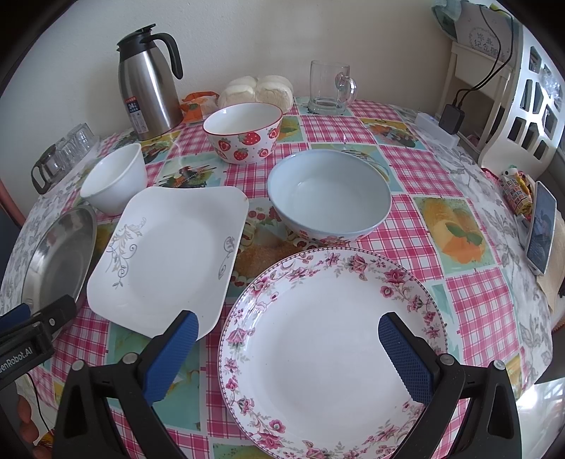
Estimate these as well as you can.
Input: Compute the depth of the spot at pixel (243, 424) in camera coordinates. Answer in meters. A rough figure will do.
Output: roughly 0.11 m
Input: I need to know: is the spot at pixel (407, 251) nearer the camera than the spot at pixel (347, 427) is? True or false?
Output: false
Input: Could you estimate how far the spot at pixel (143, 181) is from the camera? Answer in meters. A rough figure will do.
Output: roughly 0.26 m
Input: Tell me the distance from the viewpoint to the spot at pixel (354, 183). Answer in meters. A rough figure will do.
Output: roughly 0.22 m
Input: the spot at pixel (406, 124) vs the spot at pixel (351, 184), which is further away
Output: the spot at pixel (406, 124)
